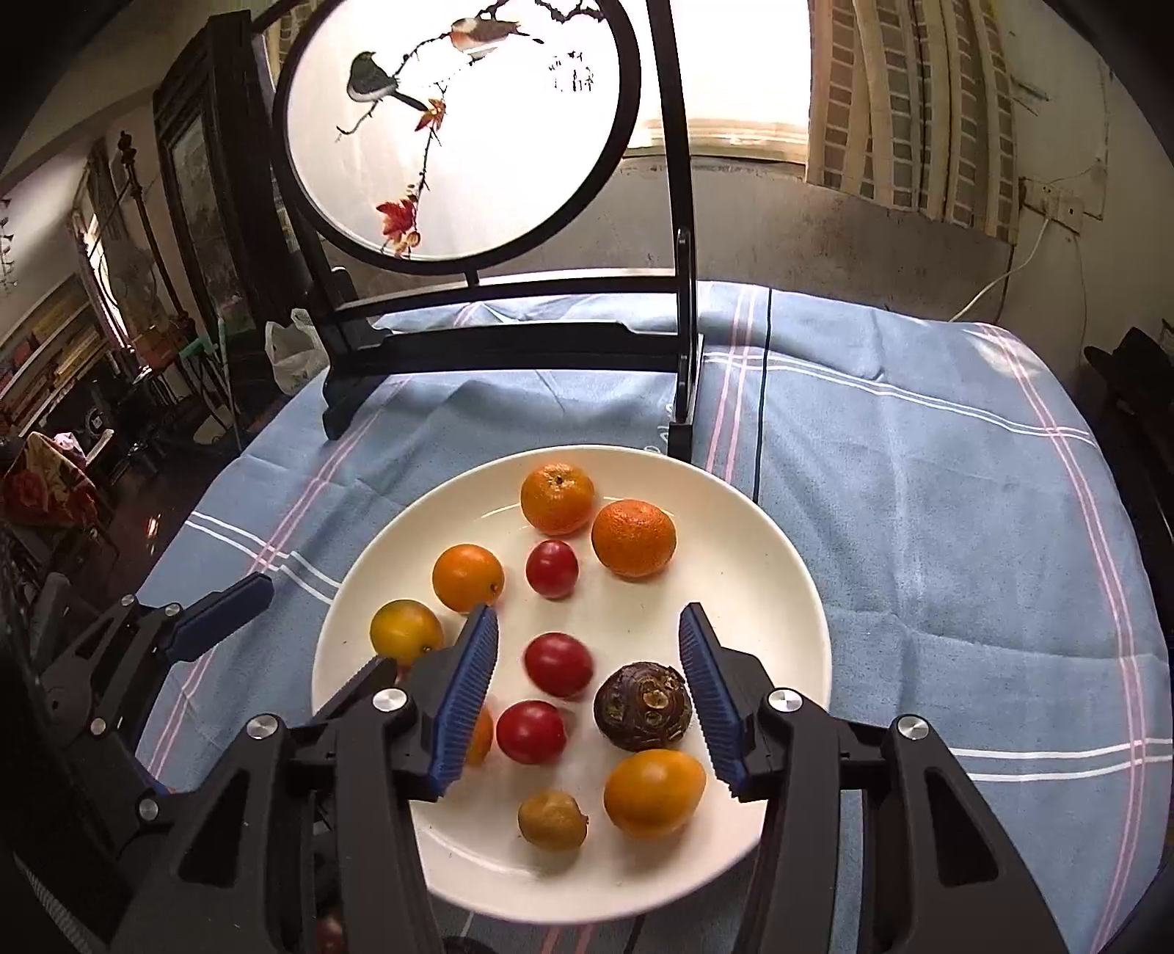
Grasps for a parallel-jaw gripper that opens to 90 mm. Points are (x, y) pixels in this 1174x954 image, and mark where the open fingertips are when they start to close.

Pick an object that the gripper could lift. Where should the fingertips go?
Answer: [[540, 629], [566, 534]]

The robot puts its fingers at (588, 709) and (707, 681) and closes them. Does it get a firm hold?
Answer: No

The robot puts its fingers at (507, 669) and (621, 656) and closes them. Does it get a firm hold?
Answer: Yes

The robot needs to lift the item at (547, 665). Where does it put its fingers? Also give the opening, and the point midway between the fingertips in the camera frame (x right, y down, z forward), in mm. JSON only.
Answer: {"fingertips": [[495, 674], [637, 666]], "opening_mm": 70, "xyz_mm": [-12, 82, 205]}

